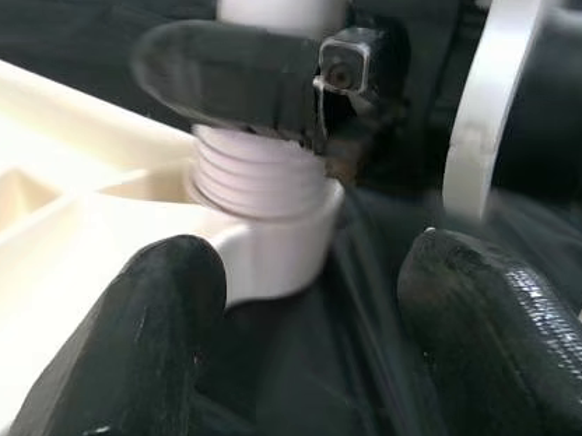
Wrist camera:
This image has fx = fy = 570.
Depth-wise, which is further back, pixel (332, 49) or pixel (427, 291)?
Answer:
Pixel (332, 49)
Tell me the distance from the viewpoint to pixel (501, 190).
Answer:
About 5.9 inches
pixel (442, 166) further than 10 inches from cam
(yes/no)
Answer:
No
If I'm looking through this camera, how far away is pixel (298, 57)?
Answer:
About 5.4 inches
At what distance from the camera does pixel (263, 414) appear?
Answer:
About 5.9 inches
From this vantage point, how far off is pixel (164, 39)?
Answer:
About 6.0 inches
